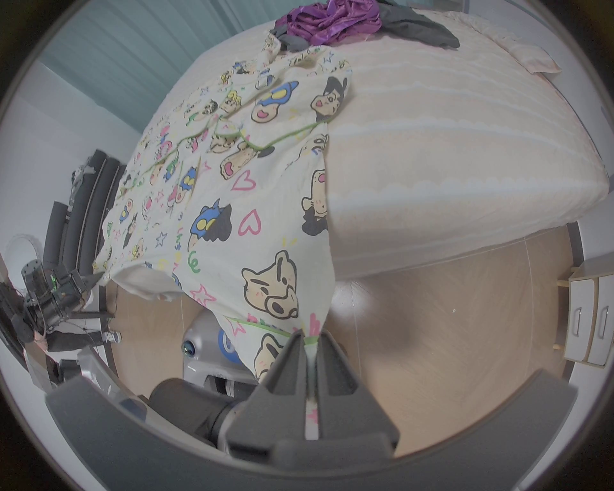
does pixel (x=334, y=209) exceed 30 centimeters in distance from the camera nope
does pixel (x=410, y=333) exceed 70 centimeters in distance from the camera nope
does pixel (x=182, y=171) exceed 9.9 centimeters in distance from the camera yep
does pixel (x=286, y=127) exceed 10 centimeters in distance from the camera yep
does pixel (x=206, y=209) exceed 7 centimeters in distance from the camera yep
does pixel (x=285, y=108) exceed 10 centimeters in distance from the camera yep
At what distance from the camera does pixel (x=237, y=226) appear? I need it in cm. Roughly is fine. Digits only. 13
